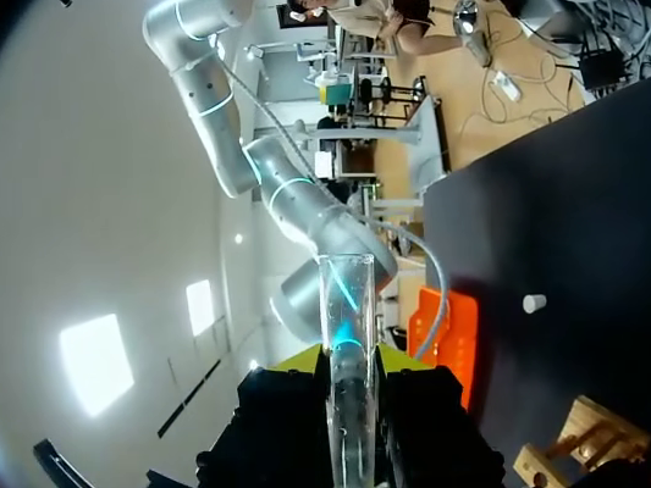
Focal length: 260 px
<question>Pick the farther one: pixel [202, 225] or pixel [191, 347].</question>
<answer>Pixel [202, 225] is more distant.</answer>
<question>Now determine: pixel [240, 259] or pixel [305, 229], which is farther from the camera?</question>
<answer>Pixel [240, 259] sits farther back.</answer>
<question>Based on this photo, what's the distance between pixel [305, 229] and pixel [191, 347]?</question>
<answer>2.90 m</answer>
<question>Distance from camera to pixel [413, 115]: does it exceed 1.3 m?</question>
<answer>Yep.</answer>
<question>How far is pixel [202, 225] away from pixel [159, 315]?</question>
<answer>Just about 1.50 m.</answer>
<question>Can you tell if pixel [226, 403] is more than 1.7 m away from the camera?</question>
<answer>Yep.</answer>
